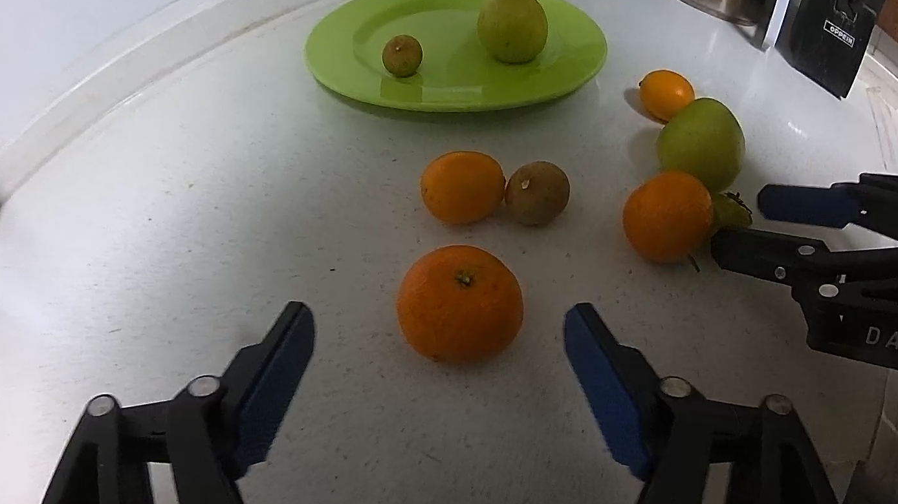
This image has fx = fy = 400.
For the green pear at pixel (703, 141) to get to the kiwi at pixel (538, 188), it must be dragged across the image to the left.
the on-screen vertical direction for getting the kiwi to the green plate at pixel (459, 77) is up
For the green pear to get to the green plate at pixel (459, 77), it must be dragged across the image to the left.
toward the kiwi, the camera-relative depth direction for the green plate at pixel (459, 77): closer
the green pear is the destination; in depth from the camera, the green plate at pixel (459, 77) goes closer
